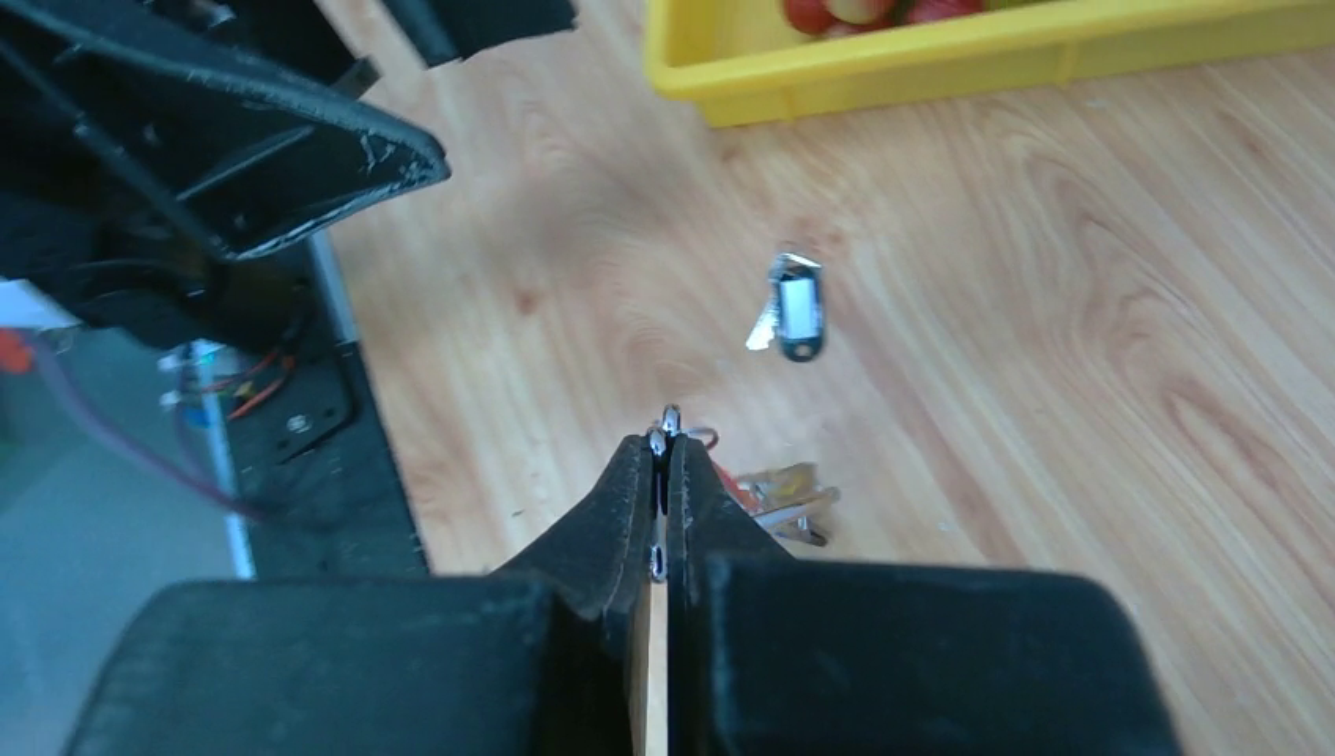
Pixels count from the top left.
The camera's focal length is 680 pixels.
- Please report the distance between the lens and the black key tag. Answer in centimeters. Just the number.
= 33.4
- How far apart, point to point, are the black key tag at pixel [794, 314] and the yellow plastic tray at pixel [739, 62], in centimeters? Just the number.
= 12.0
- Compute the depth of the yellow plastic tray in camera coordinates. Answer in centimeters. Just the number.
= 30.6
